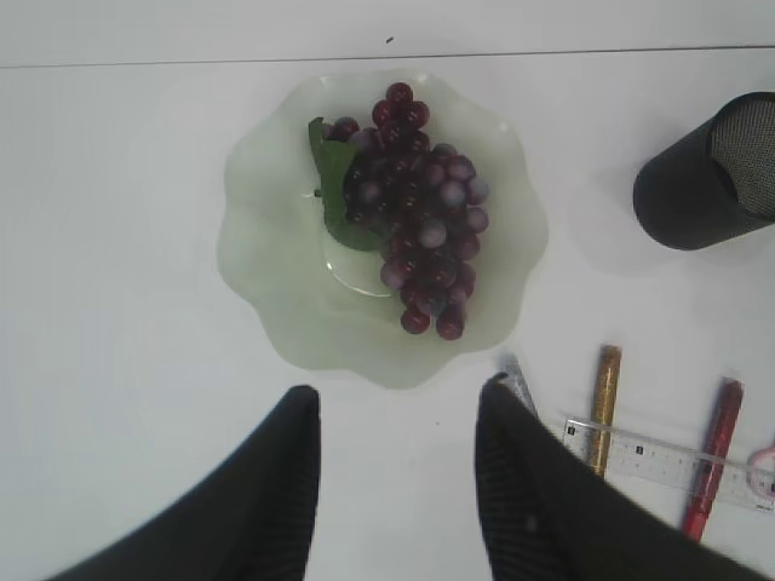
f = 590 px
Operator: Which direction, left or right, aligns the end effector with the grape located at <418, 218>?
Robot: right
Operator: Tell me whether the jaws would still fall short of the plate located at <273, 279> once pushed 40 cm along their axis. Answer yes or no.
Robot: no
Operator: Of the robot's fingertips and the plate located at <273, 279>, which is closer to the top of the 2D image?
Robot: the plate located at <273, 279>
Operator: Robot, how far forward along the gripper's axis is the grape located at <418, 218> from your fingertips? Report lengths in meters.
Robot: 0.263 m
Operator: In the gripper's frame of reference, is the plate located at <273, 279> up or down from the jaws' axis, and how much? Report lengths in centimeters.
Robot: 7.9 cm down
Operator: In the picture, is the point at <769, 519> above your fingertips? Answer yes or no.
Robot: no
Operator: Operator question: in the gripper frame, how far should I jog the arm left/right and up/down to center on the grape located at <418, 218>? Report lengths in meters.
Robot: 0.015 m to the right / 0.031 m down
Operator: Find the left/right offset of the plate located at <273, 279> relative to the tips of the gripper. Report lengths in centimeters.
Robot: 8.3 cm to the left
